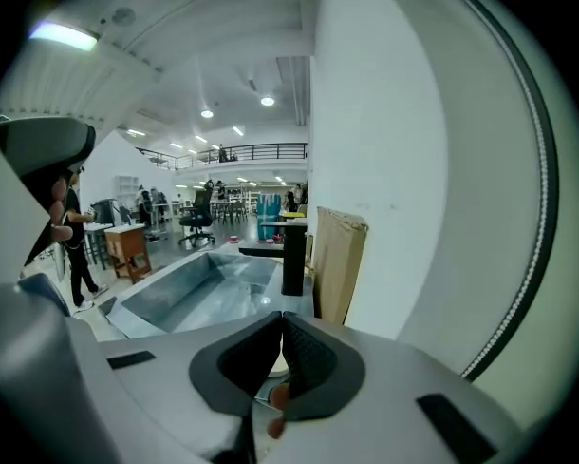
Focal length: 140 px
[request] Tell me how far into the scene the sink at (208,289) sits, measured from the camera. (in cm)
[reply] It's roughly 51.0 centimeters from the lens.
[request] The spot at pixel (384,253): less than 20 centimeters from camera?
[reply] Yes
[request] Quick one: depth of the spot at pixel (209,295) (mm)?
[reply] It's about 479 millimeters away.
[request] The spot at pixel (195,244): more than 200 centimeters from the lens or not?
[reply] Yes
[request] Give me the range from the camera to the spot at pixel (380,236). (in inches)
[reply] Roughly 4.9 inches.
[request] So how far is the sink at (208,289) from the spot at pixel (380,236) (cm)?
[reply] Best guess: 61.6 centimeters.
